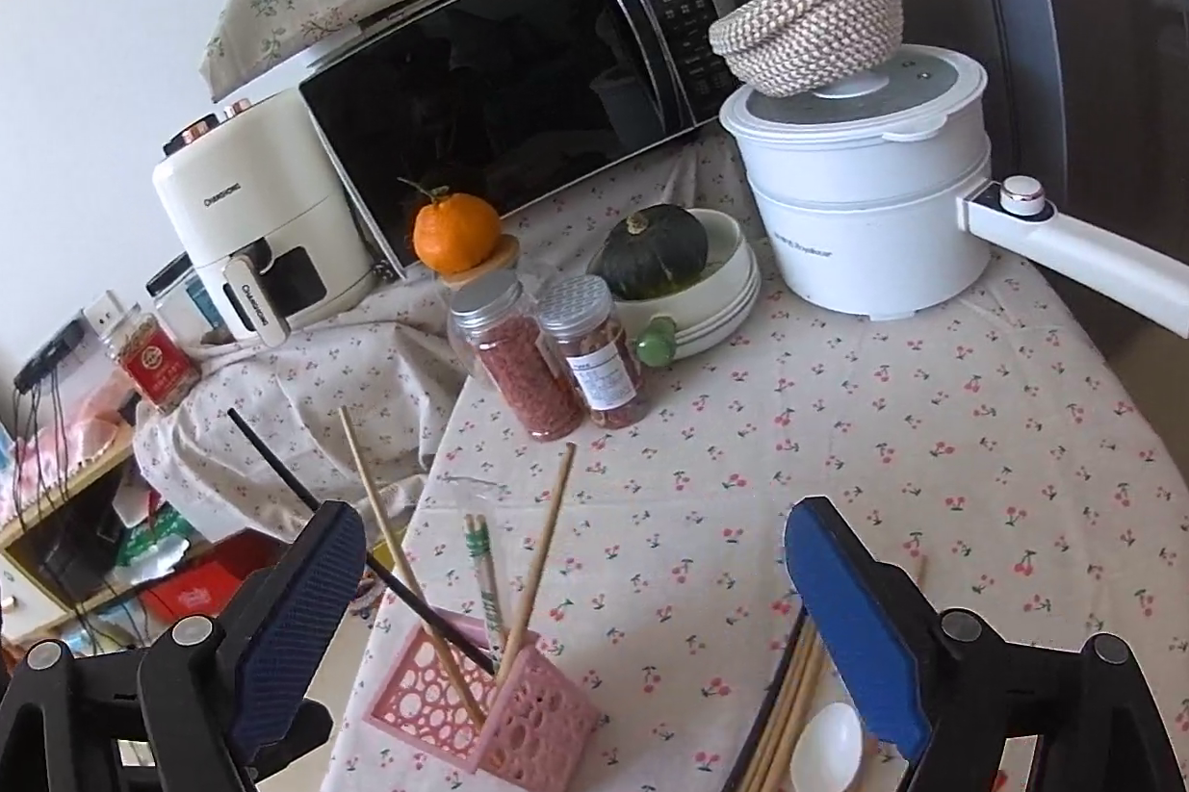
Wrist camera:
Prompt: Which half of the photo should I crop off to remove the pot at (881,205), right or left?
Response: right

Prompt: Someone sees this photo reflected in a mirror. Which half, right or left, should they look at to find the pot at (881,205)?
Response: left

